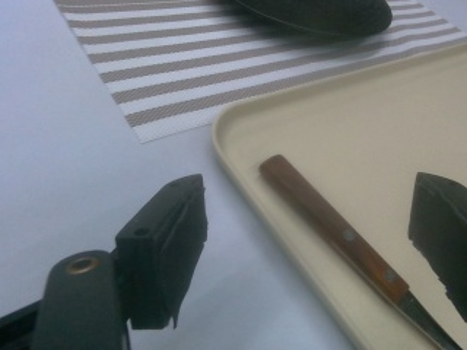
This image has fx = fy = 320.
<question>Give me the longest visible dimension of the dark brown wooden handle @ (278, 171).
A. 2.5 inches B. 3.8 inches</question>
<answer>B</answer>
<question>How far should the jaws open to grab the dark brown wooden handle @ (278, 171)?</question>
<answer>0.6 inches</answer>
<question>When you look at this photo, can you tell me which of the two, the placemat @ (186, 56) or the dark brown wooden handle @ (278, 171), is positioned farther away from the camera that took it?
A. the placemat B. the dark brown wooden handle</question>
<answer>A</answer>
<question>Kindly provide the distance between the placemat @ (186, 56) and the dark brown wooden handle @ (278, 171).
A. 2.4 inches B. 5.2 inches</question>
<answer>B</answer>
